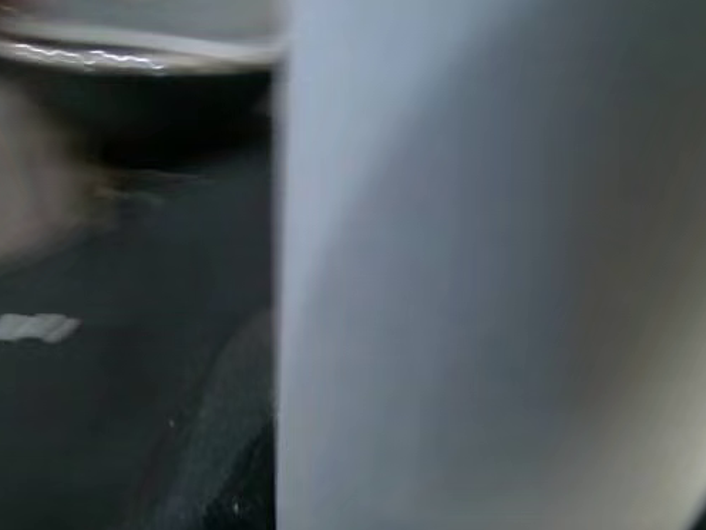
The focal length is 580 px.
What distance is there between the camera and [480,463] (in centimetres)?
6.6

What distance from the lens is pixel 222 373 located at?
0.225 feet

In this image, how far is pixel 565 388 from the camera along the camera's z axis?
2.40 inches

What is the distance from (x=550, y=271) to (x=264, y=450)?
0.115 ft

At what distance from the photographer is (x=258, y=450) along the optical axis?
0.062 metres

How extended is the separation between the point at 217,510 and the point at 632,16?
0.058m

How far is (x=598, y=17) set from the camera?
4.7 cm

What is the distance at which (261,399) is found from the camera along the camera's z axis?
66 millimetres

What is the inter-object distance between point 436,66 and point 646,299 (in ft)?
0.097

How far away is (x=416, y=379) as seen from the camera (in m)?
0.064

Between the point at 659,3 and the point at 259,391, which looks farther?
the point at 259,391

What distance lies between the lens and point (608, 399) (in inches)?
2.39

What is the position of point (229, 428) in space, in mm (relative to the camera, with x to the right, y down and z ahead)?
(-13, 18, 63)

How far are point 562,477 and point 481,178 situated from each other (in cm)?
3.7

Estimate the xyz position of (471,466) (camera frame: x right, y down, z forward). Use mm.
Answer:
(14, 23, 66)

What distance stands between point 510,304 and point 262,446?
0.030m

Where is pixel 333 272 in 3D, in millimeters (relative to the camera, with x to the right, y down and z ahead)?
(-2, 1, 64)

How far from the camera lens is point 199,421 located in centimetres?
6.3
